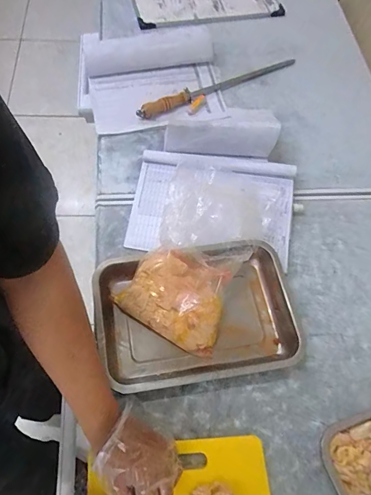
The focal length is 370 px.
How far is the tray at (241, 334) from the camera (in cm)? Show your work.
Opposite edges: (95, 331), (290, 299)
Real size ≈ 32.1 cm
Size in pixels = sqrt((290 - 95)^2 + (331 - 299)^2) = 198 px
Depth = focal length * real size / size in pixels = 370 * 32.1 / 198 = 60.0 cm
